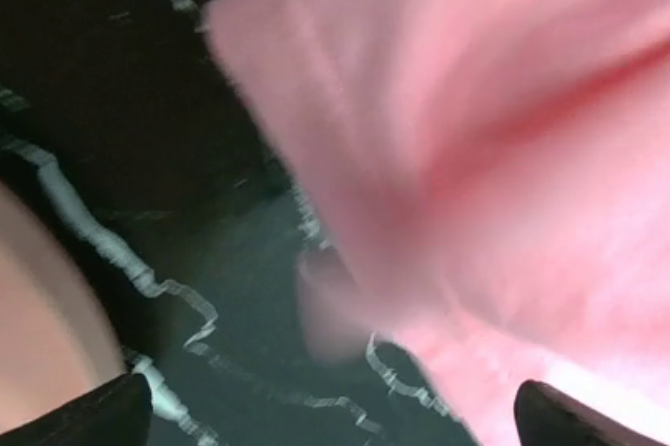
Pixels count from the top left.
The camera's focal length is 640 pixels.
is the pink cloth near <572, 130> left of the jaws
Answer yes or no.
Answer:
No
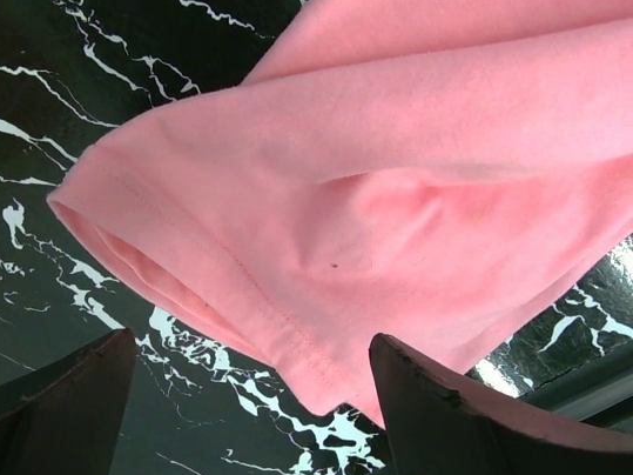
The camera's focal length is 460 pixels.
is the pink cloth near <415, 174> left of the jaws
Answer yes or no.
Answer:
No
